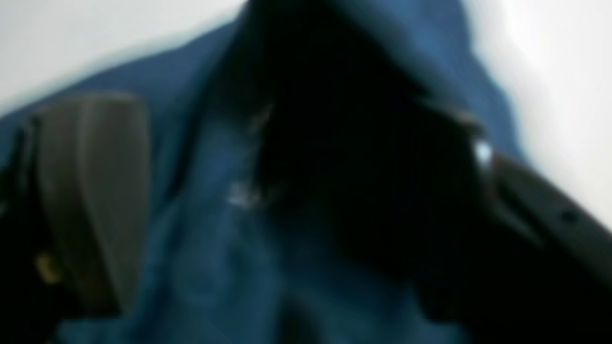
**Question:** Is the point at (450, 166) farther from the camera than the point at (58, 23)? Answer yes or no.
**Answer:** no

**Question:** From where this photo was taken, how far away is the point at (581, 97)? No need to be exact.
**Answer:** 9 inches

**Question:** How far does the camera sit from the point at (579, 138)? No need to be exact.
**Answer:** 9 inches

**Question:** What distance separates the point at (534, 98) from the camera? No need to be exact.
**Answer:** 9 inches

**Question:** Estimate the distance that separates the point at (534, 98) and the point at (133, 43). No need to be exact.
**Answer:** 7 inches

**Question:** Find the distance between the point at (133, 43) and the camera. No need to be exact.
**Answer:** 8 inches

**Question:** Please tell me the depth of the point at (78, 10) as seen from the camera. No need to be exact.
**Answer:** 8 inches

